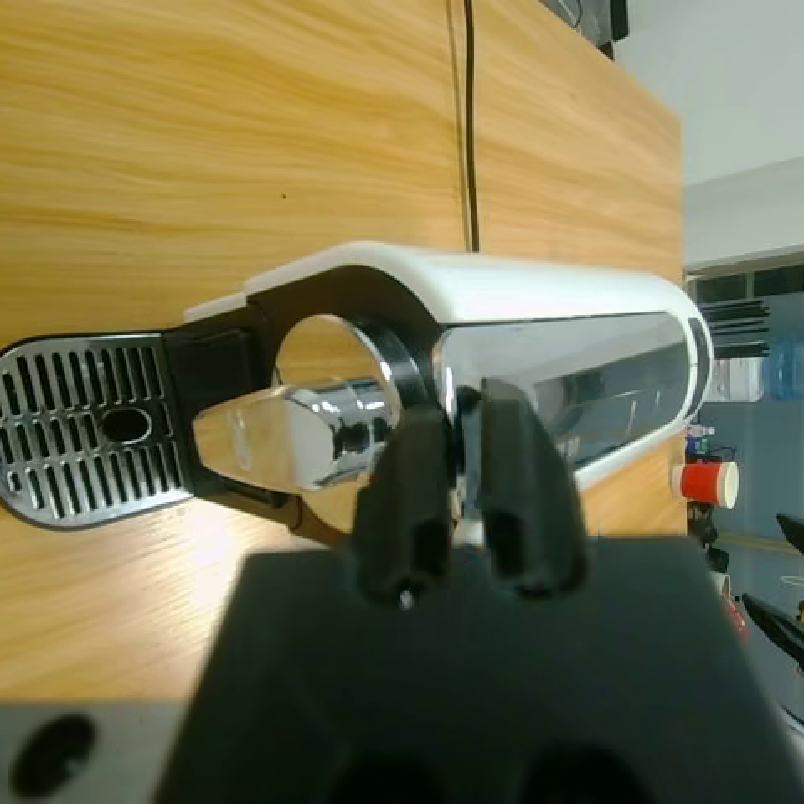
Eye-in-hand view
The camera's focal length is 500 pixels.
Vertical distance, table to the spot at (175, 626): 0.0 cm.
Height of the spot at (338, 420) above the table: 18.3 cm.
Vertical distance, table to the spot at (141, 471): 2.6 cm.
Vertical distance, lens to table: 29.0 cm.
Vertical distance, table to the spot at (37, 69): 0.0 cm.
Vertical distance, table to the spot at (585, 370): 21.4 cm.
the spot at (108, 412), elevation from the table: 2.6 cm.
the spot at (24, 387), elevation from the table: 2.6 cm.
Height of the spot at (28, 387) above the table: 2.6 cm.
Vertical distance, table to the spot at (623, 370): 21.6 cm.
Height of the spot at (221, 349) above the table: 9.4 cm.
